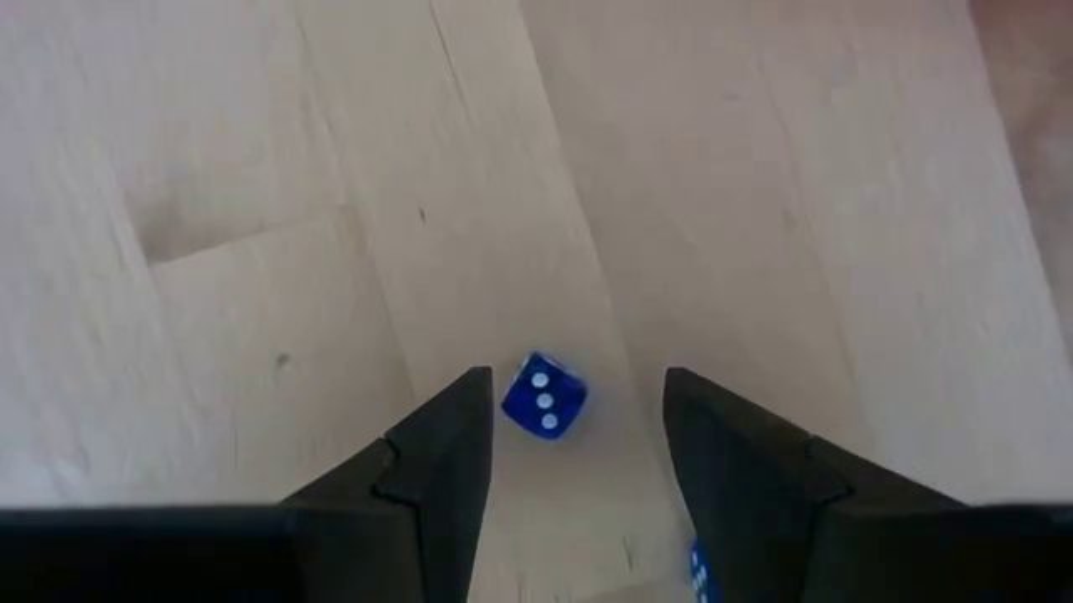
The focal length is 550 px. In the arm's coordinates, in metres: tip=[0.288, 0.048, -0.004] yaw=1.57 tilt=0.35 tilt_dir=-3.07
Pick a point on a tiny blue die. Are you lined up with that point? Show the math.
Tiny blue die: pixel (544, 397)
Spot straight below the gripper: (586, 394)
Error right in the picture ≈ -0.008 m
Error up in the picture ≈ 0.000 m
Picture right, in the arm's axes = (cos(yaw), sin(yaw)) = (cos(1.57), sin(1.57)) = (0.001, 1.000)
Picture up, in the arm's axes = (-sin(yaw), cos(yaw)) = (-1.000, 0.001)
Move = error right × picture right + error up × picture up = -0.008 × (0.001, 1.000) + 0.000 × (-1.000, 0.001) = (0.000, -0.008) m
New position = tip + move = (0.288, 0.048) + (0.000, -0.008) = (0.288, 0.040) m
Length of the move = √(0.000² + (-0.008)²) = 0.008 m
Lined up (within 0.02 m)? 0.008 < 0.02, so yes
